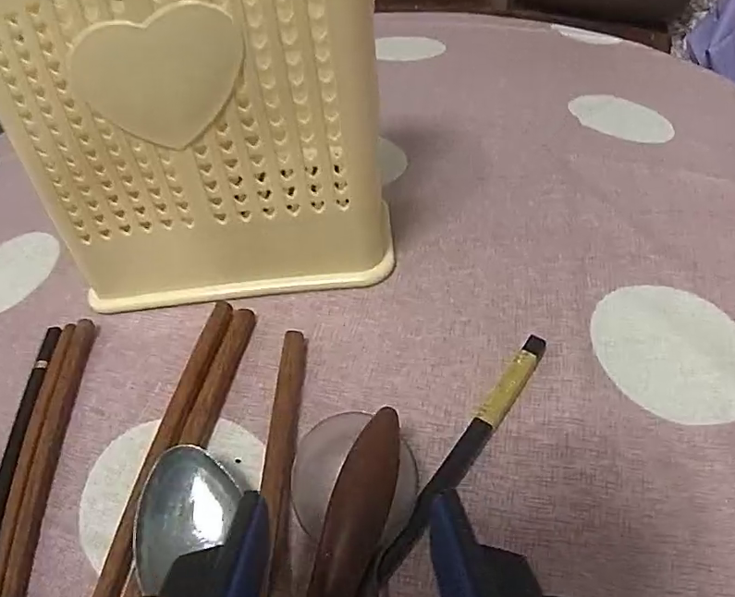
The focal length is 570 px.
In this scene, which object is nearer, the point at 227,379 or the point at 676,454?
the point at 676,454

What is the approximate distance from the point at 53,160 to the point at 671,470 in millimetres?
232

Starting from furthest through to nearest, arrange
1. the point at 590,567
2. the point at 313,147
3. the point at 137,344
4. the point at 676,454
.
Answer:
the point at 137,344, the point at 313,147, the point at 676,454, the point at 590,567

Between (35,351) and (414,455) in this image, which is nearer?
(414,455)

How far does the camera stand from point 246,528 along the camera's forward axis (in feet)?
0.324

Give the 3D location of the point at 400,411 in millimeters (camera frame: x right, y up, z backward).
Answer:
(11, -36, -180)

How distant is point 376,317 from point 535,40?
367 millimetres

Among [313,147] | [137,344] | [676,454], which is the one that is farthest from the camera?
[137,344]

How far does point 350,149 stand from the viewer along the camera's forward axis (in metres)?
0.187

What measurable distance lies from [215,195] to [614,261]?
0.532ft

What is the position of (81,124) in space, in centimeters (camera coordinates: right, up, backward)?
(-9.6, 6.2, -17.0)

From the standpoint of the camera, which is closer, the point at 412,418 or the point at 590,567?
the point at 590,567

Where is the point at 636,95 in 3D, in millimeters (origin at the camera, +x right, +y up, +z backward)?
(191, 149, -357)

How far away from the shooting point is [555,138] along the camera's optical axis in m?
0.309

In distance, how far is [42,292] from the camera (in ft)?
0.809

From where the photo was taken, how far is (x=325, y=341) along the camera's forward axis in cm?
20.5

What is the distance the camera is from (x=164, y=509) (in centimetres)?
14.0

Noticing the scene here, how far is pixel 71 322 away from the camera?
22.7 cm

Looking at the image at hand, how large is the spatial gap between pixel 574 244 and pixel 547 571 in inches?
5.75

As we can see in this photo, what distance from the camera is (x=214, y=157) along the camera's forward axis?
0.602 feet

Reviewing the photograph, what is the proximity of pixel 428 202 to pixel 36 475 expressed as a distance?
0.203 m

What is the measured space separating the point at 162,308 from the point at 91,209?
53 millimetres

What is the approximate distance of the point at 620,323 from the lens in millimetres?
200
